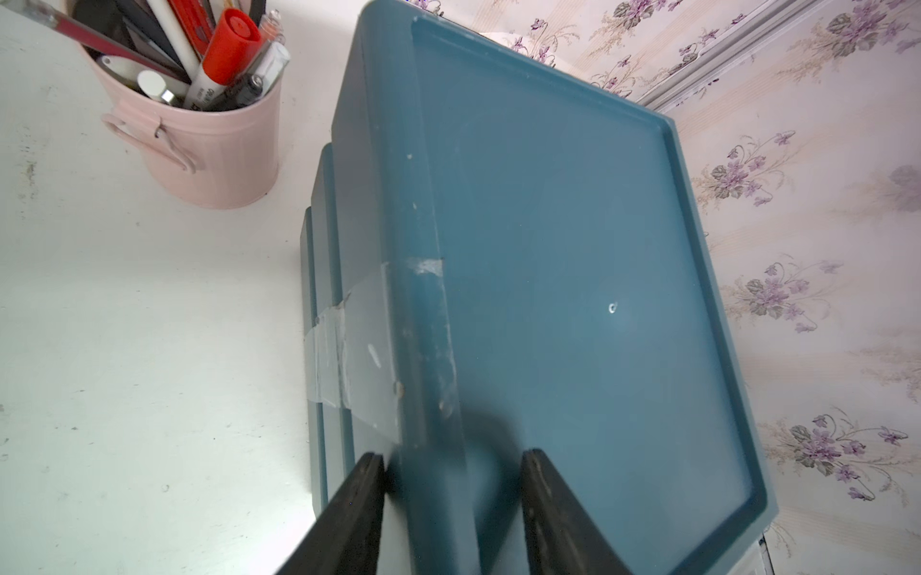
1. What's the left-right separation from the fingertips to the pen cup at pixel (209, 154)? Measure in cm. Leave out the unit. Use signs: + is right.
-15.2
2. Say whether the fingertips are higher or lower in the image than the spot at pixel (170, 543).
higher
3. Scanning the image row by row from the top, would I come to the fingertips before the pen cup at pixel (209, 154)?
no
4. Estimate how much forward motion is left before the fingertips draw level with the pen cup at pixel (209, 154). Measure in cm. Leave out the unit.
15.0
